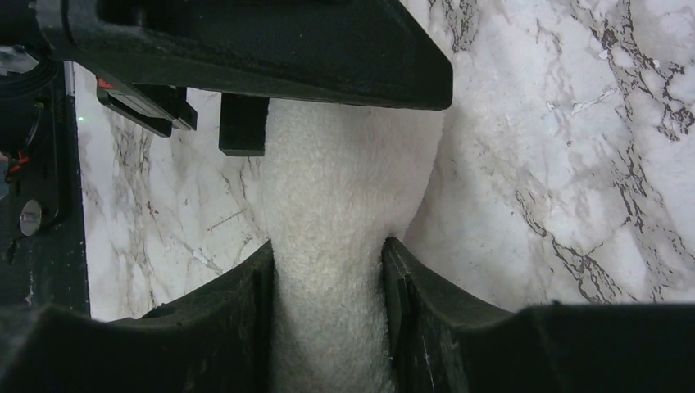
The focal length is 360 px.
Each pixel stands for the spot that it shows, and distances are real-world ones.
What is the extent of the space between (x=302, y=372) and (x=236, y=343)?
0.035 metres

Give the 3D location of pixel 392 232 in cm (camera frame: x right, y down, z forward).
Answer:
(1.5, 1.2, 12.9)

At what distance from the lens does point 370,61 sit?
0.284ft

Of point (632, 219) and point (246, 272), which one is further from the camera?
point (632, 219)

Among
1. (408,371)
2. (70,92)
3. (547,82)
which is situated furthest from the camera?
(70,92)

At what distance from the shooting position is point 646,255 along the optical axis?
0.128 metres

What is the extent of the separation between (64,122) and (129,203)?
0.390 ft

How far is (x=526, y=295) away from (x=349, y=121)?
0.328 ft

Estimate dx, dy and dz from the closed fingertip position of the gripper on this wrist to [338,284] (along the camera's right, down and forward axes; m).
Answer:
(0.003, 0.008, -0.039)

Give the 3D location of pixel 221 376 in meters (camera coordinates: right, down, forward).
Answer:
(-0.025, 0.034, 0.068)

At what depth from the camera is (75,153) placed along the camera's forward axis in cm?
29.1

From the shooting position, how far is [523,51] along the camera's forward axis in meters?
0.155

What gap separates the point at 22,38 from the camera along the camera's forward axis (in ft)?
0.364

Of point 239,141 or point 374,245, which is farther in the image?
point 239,141

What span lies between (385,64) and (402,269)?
5.6 centimetres

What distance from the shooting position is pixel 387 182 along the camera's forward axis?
0.406 ft

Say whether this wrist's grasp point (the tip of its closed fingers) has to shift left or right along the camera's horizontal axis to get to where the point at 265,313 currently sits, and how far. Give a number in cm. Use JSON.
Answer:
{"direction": "left", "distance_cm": 1.8}

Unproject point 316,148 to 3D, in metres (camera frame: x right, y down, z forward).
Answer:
(-0.011, -0.016, 0.113)

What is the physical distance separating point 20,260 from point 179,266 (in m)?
0.186

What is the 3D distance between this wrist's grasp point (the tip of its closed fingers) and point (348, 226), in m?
0.036

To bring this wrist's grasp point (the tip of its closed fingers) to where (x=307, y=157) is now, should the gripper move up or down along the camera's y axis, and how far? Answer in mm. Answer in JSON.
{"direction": "up", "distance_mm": 31}

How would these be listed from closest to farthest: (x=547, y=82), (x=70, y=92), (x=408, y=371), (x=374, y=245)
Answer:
(x=408, y=371)
(x=374, y=245)
(x=547, y=82)
(x=70, y=92)

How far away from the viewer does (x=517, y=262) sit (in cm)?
14.6

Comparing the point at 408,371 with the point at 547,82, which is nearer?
the point at 408,371

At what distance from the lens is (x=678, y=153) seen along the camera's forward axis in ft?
0.421

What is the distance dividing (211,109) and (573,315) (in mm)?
235

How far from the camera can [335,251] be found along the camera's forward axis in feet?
0.368
